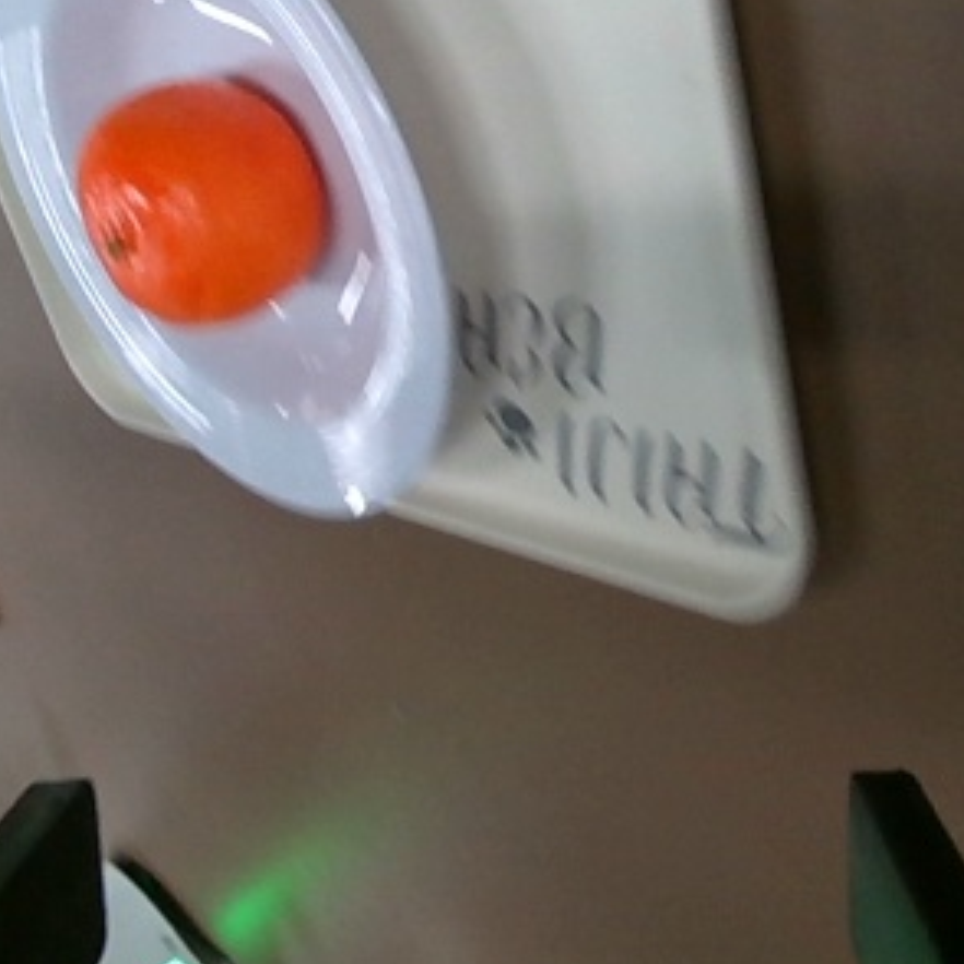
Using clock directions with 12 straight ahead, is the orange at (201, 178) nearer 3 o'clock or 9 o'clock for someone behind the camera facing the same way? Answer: 9 o'clock
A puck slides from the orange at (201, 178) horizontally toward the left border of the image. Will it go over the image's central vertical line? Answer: no
